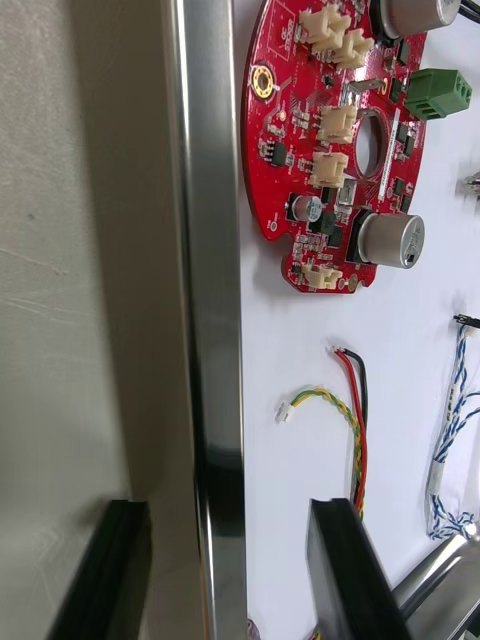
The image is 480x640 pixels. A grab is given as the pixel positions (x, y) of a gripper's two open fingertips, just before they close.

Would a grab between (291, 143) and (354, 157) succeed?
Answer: Yes

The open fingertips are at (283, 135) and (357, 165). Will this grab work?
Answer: Yes

